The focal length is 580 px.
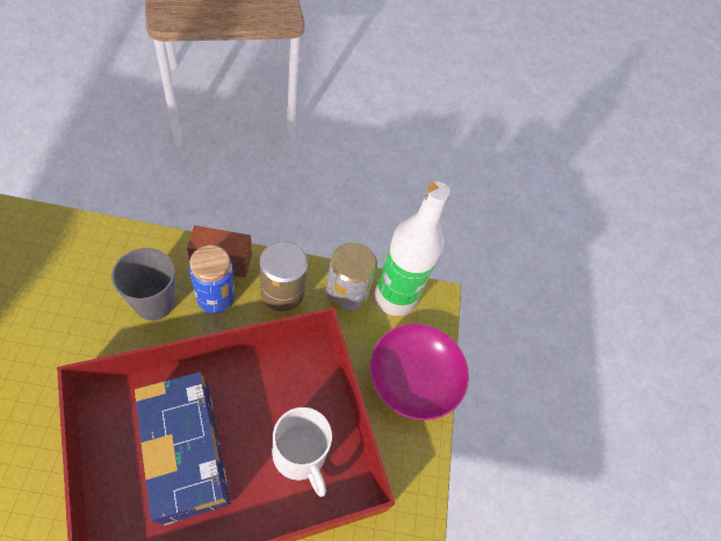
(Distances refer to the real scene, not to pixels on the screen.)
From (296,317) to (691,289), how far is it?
162.5 cm

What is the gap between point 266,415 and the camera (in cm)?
87.7

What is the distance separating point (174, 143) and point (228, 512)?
4.816ft

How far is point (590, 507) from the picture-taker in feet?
5.075

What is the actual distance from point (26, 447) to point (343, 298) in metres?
0.503

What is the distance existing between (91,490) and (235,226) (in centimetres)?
113.1

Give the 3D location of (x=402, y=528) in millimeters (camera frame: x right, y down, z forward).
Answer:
(59, 369, 826)

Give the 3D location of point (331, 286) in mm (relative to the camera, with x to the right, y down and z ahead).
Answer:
(-48, 26, 940)

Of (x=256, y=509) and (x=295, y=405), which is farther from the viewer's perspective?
(x=295, y=405)

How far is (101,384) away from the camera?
86.6cm

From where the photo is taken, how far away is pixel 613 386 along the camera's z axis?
5.701 ft

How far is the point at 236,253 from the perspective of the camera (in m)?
0.937

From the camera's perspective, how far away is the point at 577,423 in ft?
5.454

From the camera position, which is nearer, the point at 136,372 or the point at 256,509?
the point at 256,509

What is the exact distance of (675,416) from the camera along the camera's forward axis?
1716mm

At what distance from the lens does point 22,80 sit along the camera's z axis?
6.613 ft

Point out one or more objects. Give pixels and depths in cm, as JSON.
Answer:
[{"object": "can", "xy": [282, 275], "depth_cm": 87.9}, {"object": "bowl", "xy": [419, 372], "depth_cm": 94.5}, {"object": "mug", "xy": [302, 446], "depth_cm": 85.8}]
